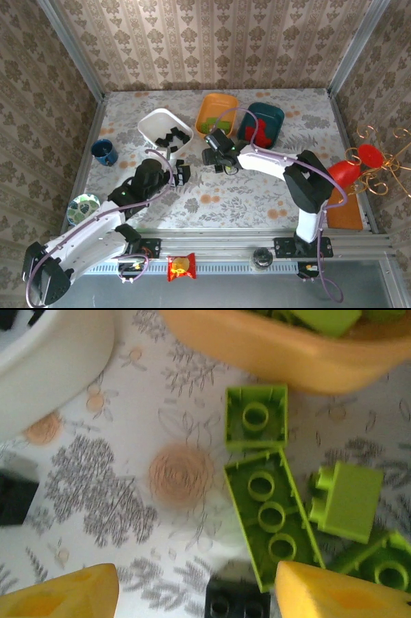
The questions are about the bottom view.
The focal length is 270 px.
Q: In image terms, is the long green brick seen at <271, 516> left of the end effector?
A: no
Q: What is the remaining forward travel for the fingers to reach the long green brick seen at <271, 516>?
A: The long green brick seen at <271, 516> is 4.3 centimeters ahead.
